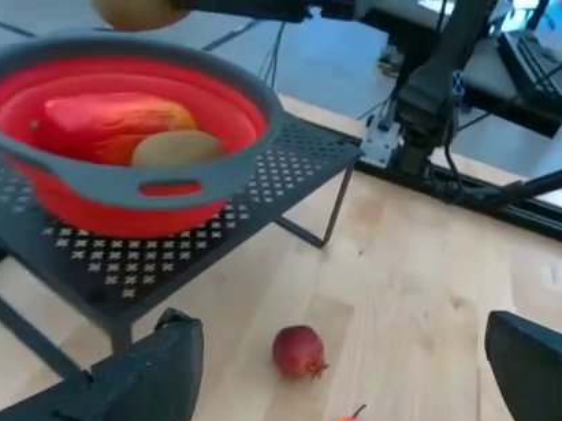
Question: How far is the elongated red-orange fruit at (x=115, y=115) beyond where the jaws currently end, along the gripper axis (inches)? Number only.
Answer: 8.9

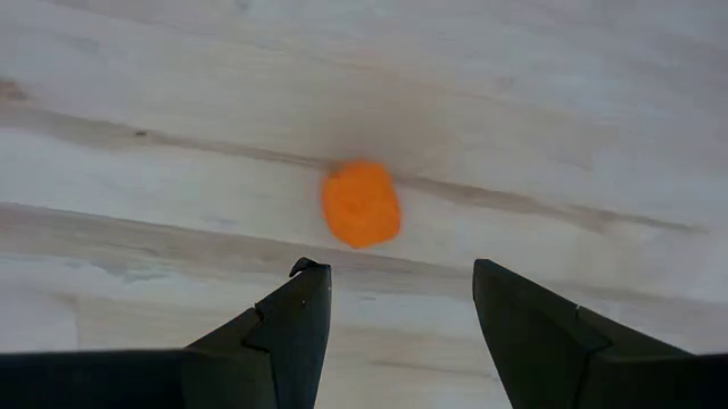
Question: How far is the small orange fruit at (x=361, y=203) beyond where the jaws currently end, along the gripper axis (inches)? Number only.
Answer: 2.5

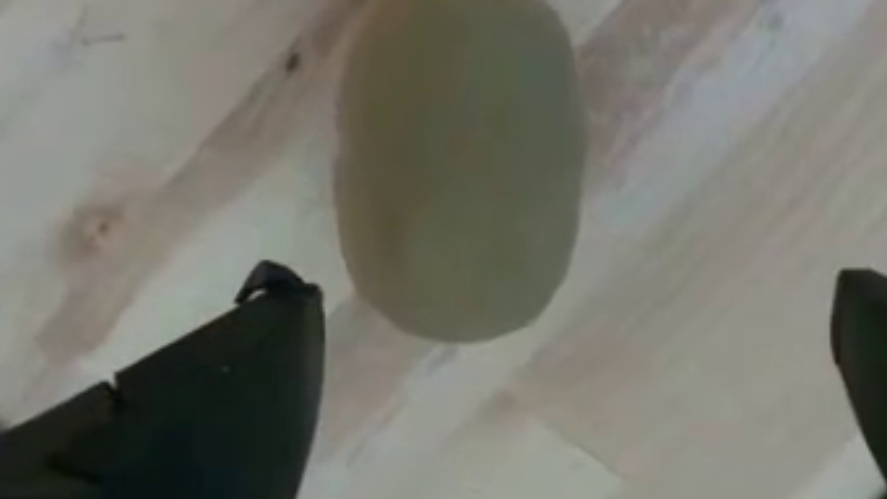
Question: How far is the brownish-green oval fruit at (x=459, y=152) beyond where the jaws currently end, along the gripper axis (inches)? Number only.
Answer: 1.6

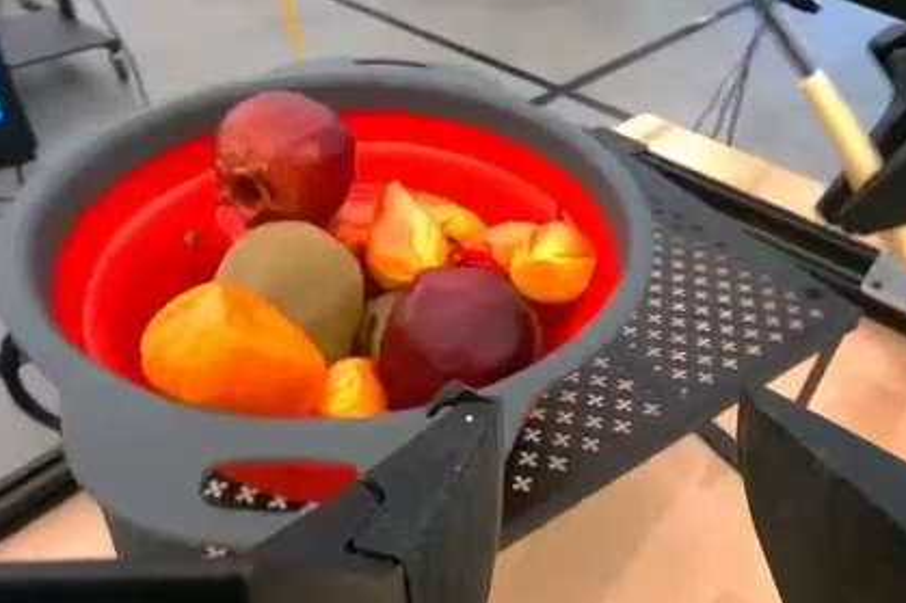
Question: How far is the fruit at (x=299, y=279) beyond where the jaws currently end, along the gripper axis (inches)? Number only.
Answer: 4.0

